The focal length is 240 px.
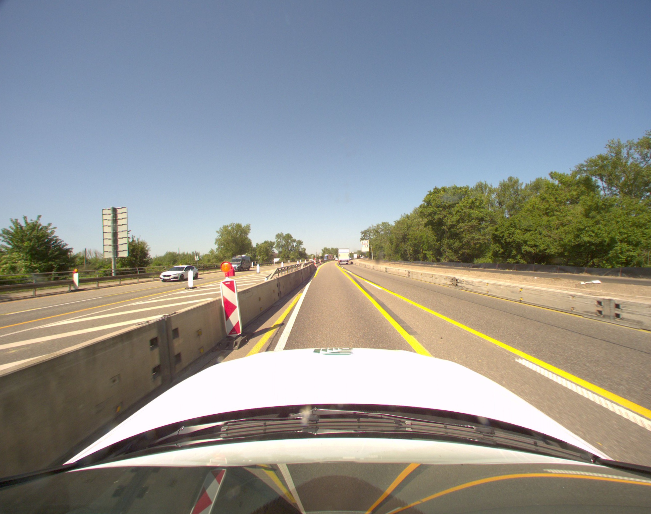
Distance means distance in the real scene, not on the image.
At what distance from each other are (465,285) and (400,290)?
267cm

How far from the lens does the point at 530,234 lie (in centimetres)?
1930

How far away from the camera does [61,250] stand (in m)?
22.4

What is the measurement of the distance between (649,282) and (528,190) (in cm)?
6061

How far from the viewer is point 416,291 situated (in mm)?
10620

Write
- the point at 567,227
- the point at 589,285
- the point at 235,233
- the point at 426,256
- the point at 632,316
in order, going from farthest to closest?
the point at 235,233 > the point at 426,256 > the point at 567,227 > the point at 589,285 > the point at 632,316

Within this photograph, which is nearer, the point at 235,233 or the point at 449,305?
the point at 449,305

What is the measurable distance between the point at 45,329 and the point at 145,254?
2735cm

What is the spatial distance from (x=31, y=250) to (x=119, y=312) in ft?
66.9

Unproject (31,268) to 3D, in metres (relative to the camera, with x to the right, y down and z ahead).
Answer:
(-24.45, 1.04, 19.91)

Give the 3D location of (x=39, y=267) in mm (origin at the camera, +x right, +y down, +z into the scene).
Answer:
(-24604, 968, 20595)

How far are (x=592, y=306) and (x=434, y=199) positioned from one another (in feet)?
93.3

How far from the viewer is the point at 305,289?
12.0m

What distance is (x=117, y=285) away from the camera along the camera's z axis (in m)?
20.7

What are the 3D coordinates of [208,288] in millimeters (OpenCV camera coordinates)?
(-8365, 2266, 16793)

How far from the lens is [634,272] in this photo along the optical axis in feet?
40.0

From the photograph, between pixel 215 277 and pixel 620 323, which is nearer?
pixel 620 323

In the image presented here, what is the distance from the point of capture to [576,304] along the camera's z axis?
19.6 feet

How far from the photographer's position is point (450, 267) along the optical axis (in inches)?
1029

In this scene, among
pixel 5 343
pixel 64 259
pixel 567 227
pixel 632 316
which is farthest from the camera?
pixel 64 259

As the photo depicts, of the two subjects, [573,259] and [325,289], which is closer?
[325,289]

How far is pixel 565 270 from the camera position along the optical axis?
51.9 ft

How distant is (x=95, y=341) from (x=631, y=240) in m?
21.4
